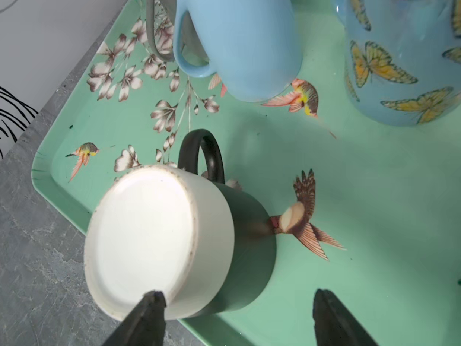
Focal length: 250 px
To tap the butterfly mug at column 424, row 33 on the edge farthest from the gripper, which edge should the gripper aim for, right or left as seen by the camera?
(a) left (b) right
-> b
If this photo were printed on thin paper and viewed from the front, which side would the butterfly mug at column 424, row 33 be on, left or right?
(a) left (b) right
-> b
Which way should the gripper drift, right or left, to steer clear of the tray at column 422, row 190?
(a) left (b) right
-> a
